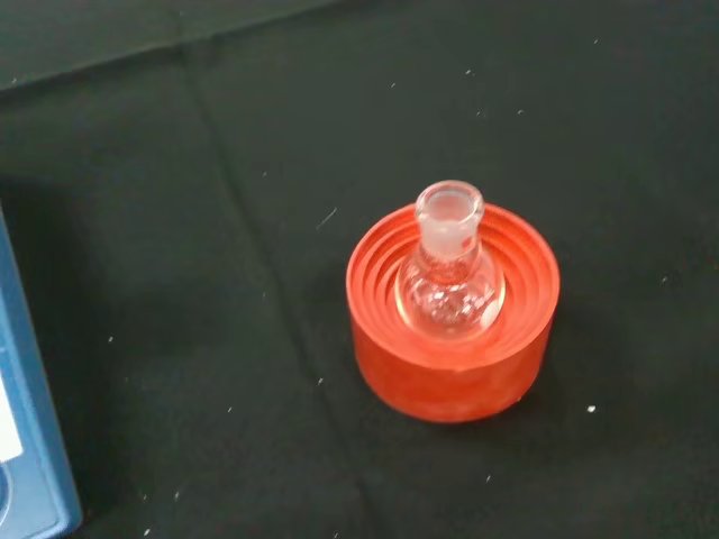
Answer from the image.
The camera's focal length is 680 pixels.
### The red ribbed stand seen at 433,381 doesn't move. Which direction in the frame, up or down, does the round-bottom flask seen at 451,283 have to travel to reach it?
down

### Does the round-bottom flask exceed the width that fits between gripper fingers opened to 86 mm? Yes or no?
no

